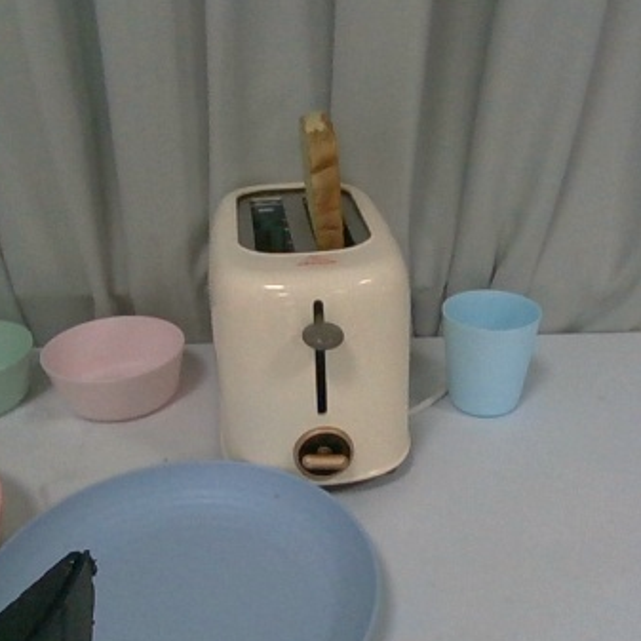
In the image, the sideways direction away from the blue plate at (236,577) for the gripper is right.
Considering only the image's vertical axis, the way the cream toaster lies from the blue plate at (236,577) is up.
